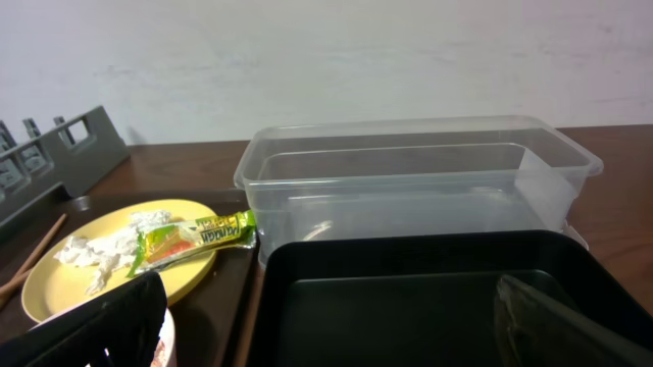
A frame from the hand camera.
Which border of the image, left or right, is nearer to the snack wrapper? -> Left
If a marble started at the snack wrapper and rolled straight toward the left edge of the photo, would it cross the photo's centre line? -> No
If this photo were flipped horizontally, which side would the yellow plate at (57,281) be on, right or left? -> Right
